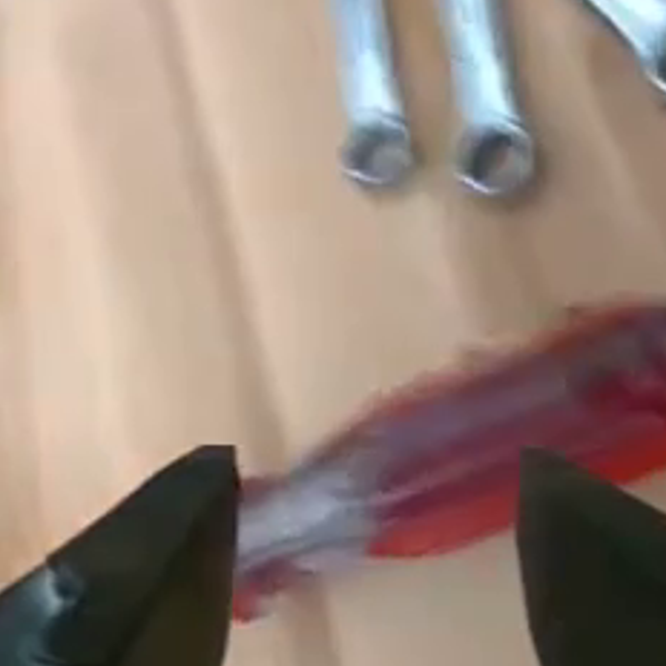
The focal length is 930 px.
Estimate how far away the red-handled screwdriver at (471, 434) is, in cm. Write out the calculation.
True size ≈ 2.8 cm
Opposite edges: (448, 373), (506, 526)
Size in the image = √((506 − 448)² + (526 − 373)²) = 164 px
Depth = focal length × true size ÷ size in the image = 930 × 2.8 ÷ 164 = 15.9 cm
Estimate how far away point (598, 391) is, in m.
0.15
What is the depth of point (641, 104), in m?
0.17
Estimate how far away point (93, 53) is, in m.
0.26
